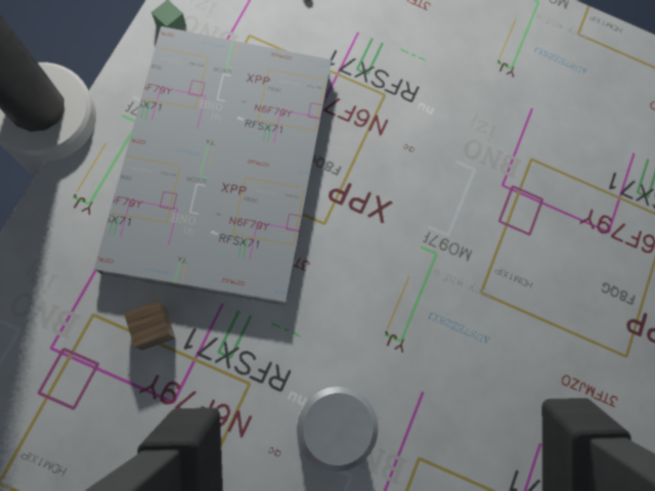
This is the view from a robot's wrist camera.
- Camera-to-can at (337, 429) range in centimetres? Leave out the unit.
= 41.3
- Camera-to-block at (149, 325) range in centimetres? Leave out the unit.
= 52.8
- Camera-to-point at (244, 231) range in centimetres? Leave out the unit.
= 56.1
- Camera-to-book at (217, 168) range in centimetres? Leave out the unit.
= 57.5
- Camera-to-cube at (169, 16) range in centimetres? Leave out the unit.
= 61.2
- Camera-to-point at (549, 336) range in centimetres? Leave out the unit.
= 57.2
